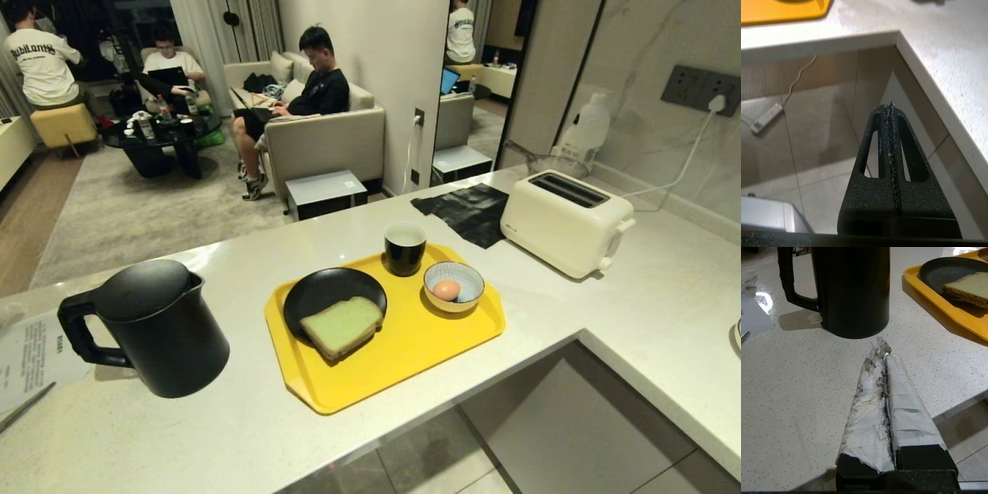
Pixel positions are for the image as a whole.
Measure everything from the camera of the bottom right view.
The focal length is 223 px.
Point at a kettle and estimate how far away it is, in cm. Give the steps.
Location: (851, 292)
Endpoints: (784, 293), (889, 293)
Apparent size = 889 - 784 = 105 px
Physical size ~ 17.8 cm
Depth = focal length * physical size / apparent size = 223 * 17.8 / 105 = 37.8 cm
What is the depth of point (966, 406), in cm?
34.8
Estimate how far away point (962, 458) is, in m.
1.119
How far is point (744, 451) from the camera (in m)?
0.293
